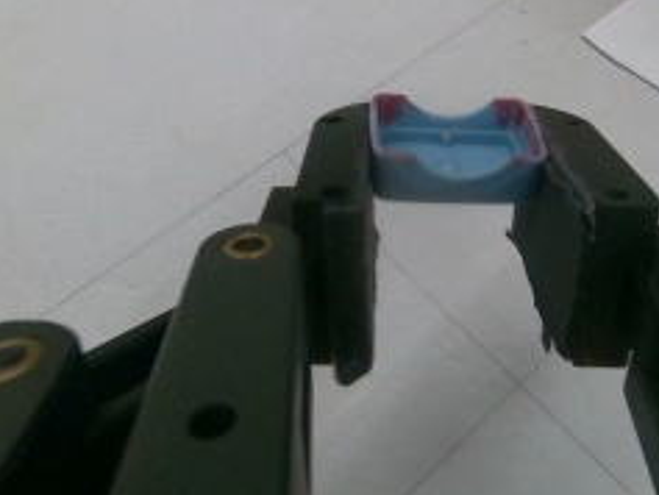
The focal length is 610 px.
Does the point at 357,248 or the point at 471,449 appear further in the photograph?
the point at 471,449

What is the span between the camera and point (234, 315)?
66 mm

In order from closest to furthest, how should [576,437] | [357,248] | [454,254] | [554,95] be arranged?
1. [357,248]
2. [576,437]
3. [454,254]
4. [554,95]

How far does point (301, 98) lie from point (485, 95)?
0.184ft

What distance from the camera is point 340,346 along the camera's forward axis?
8.3 centimetres

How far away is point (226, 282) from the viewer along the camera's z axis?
0.07 metres

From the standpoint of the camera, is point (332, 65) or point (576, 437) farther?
point (332, 65)

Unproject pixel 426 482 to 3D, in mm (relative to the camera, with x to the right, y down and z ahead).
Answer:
(21, 49, 128)

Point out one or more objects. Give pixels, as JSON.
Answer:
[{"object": "small blue cap", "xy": [457, 154]}]

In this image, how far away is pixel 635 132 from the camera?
16.2 cm

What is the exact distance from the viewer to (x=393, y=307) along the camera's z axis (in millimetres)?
148

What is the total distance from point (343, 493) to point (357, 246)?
73 millimetres

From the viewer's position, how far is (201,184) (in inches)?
6.91

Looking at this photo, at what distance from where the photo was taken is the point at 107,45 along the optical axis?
0.692ft

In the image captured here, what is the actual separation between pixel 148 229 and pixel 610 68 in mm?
144

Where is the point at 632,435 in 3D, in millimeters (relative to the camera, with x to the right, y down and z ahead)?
(65, 40, 124)

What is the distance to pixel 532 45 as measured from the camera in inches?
7.21
